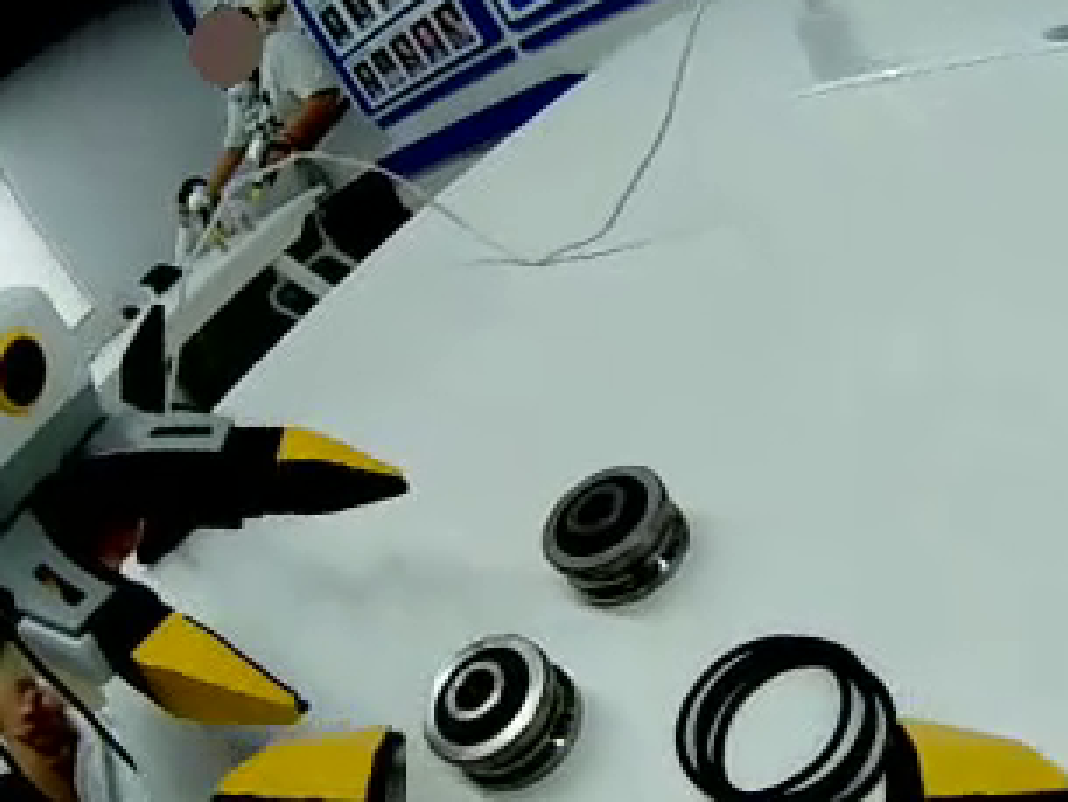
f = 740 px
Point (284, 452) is 7.4cm above the table.
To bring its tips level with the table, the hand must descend 4.2cm.
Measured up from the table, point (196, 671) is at 7.1cm.
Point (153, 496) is 9.2cm above the table.
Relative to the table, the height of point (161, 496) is 9.0cm.
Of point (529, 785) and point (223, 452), point (223, 452) is higher.
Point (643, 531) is 1.8cm above the table.
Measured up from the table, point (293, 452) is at 7.2cm.
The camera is 15.3cm above the table.
